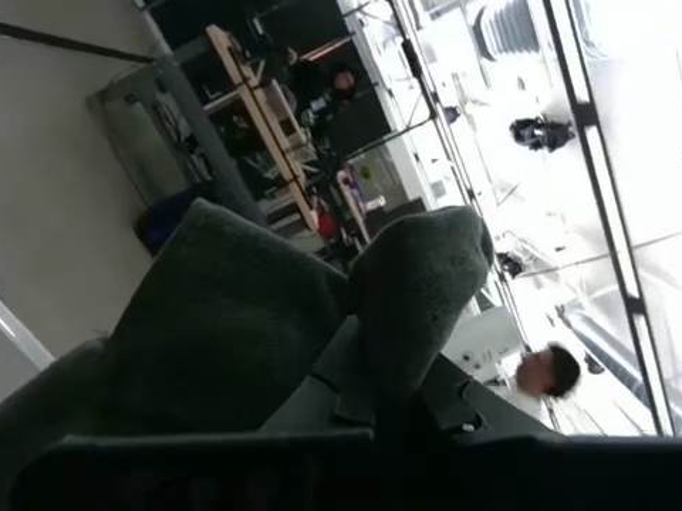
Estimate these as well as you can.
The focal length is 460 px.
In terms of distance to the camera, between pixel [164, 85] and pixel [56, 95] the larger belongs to pixel [164, 85].
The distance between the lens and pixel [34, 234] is 1.7 m.
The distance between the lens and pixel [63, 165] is 2.0 m.
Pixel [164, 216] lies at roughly 2.4 m from the camera.
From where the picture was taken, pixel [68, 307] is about 1.7 m away.
